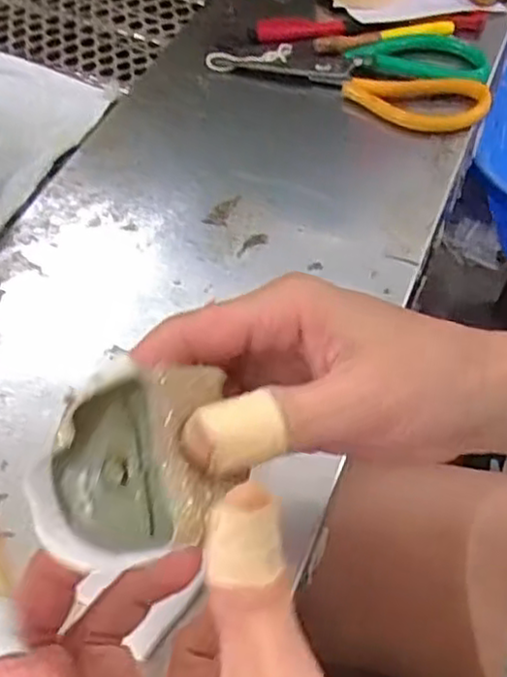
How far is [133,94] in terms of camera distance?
51.6cm

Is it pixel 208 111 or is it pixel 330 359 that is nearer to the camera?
pixel 330 359

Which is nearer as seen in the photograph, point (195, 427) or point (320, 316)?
point (195, 427)

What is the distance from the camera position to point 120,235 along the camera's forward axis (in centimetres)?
43.3

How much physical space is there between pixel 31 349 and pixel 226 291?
105mm

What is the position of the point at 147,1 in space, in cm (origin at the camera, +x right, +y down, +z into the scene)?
(-8.1, -27.4, 59.2)

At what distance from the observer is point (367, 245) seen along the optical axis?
413 mm

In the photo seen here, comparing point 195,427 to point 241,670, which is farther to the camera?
point 195,427

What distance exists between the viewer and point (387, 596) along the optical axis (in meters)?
0.41

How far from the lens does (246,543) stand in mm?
171

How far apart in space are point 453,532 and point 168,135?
318 mm

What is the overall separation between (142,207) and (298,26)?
0.669 feet

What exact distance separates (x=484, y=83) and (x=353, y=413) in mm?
374

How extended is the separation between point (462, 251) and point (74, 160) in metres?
1.00

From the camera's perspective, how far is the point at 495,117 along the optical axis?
0.67 meters

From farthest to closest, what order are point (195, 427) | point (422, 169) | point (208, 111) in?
point (208, 111) > point (422, 169) > point (195, 427)

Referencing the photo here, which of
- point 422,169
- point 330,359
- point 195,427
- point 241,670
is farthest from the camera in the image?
point 422,169

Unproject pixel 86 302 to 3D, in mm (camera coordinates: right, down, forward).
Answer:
(-87, -19, 402)

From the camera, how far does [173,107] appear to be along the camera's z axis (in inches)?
19.79

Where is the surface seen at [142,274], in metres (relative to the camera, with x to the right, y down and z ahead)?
(-0.060, -0.036, 0.412)

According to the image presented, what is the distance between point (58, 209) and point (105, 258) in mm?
51

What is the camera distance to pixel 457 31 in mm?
533

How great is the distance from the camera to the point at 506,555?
0.40 m
